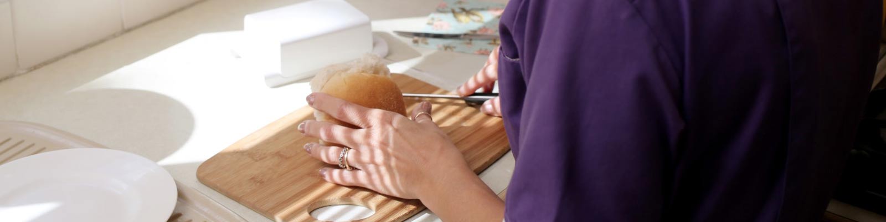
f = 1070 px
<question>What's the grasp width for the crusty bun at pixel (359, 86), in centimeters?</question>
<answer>approx. 9.0 centimeters</answer>
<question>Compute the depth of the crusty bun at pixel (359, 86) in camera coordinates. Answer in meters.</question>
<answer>approx. 1.083 meters</answer>
